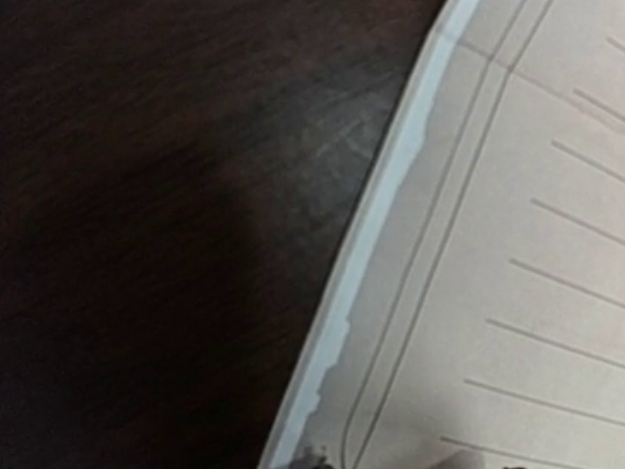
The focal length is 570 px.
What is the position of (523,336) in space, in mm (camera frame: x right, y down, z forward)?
(39, 20, 101)

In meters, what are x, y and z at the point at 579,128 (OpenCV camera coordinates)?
(0.051, -0.020, 0.101)

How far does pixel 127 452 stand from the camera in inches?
3.80

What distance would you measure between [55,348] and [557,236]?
9.4 cm

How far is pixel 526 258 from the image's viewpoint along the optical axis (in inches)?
3.97

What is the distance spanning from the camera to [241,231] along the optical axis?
97 mm

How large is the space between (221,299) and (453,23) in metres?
0.064

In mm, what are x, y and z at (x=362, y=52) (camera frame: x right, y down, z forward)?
(8, -32, 98)

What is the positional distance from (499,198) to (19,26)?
94 mm

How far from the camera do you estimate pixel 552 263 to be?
0.101 meters

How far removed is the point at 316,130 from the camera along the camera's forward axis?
0.098 m

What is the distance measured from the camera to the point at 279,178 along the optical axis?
0.097 metres

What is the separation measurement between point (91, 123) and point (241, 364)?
0.048 m

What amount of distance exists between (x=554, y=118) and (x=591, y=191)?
0.053 feet

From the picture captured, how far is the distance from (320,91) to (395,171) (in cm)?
1.9

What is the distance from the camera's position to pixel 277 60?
97 millimetres

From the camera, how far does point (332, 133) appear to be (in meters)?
0.098

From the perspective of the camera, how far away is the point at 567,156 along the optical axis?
3.97 inches
